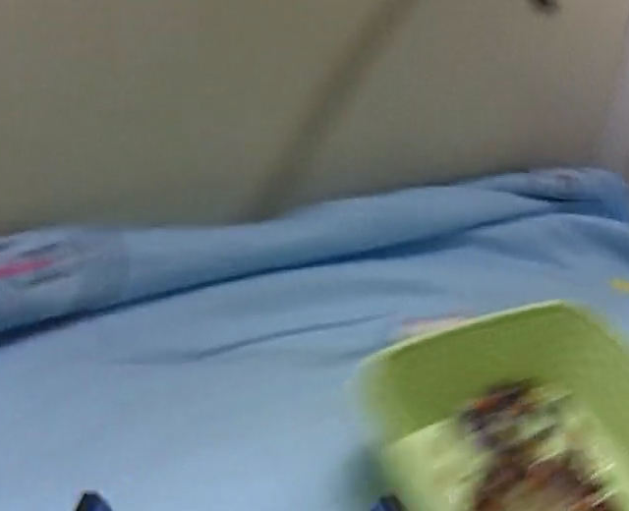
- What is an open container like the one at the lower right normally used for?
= It is normally used for holding or storing small items.
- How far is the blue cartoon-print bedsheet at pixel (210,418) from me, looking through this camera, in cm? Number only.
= 27.8
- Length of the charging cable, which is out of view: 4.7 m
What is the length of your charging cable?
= The charging cable is 4.7 m long.
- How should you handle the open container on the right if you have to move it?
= Grip it gently by the rim and keep it level so that its contents don't spill.
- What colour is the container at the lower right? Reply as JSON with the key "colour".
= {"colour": "green"}
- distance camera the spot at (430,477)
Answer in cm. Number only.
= 26.5
